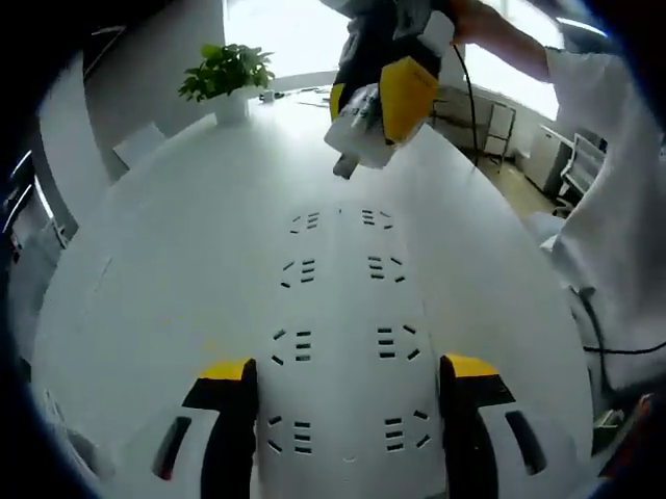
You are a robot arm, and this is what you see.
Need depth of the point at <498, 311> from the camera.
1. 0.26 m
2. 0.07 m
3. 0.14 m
3
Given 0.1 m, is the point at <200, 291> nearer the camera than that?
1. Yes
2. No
2
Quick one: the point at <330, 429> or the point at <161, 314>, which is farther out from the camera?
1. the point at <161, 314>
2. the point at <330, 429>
1
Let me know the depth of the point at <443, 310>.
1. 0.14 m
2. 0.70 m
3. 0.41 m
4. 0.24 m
1
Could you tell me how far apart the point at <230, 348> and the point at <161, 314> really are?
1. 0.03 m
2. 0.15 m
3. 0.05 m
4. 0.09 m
4
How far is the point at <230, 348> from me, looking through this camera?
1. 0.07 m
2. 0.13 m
2
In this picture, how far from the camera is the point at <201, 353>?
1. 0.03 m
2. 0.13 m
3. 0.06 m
2
